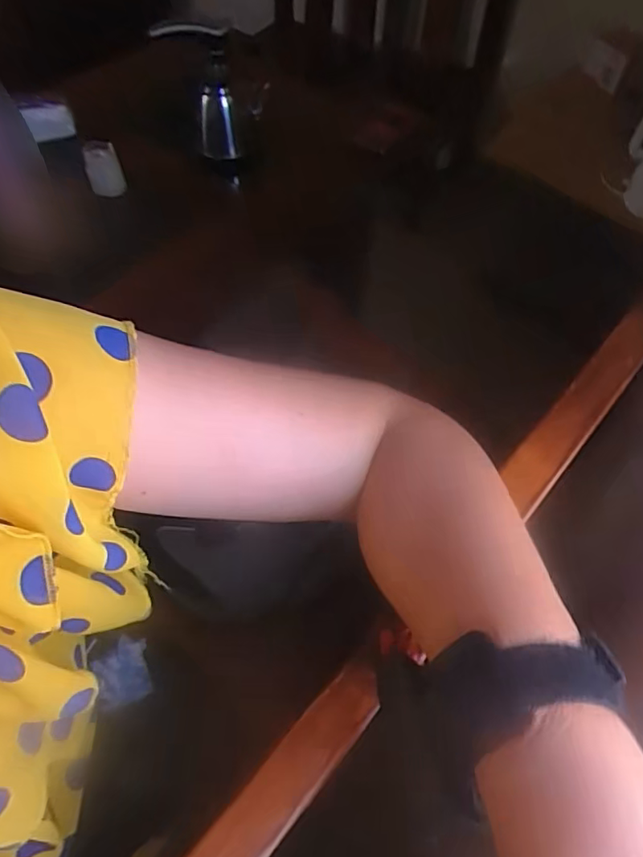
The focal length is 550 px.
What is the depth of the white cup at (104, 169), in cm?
115.2
